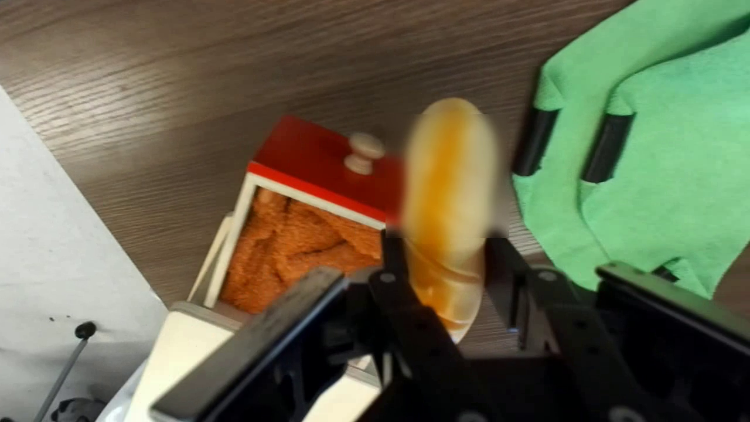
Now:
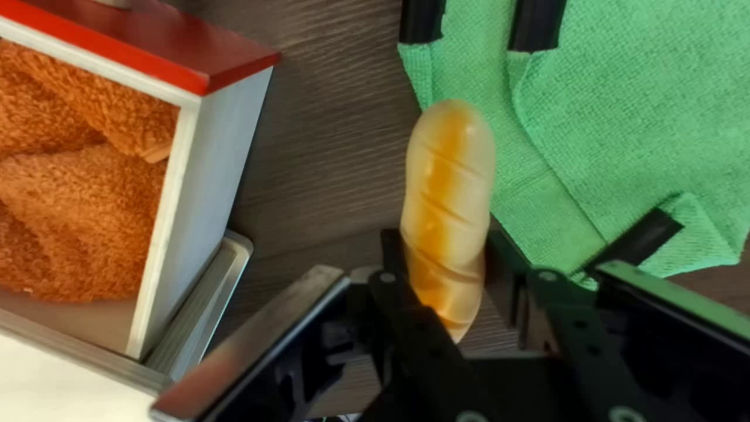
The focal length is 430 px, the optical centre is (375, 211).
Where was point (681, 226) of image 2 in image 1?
[677, 278]
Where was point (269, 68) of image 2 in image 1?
hidden
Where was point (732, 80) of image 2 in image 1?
[716, 198]
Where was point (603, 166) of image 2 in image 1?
[632, 241]
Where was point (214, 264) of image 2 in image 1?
hidden
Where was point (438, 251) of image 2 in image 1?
moved
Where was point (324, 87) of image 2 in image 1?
hidden
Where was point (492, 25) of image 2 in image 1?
[573, 163]
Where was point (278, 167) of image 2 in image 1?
hidden
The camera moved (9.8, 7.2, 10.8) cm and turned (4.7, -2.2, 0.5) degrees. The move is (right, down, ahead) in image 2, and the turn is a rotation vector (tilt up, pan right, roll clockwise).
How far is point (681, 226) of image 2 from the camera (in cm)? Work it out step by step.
In image 1: (677, 278)
Lens distortion: small
With the camera's turn undone = (677, 278) rotated by (-4.7, 2.2, -0.5) degrees = (708, 314)
Parallax in y = 314 − 226 = 88 px
Pixels from centre = 314 − 211 = 103 px
Depth = (focal length × move down − pixels from centre × move ahead) ÷ parallax = (430 × 7.2 − 103 × 10.8) ÷ 88 = (3096 − 1112.4) ÷ 88 = 1983.6 ÷ 88 = 22.5 cm
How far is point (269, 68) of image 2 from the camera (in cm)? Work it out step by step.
In image 1: hidden, so can't triangulate
Depth by eye ≈ 20.1 cm
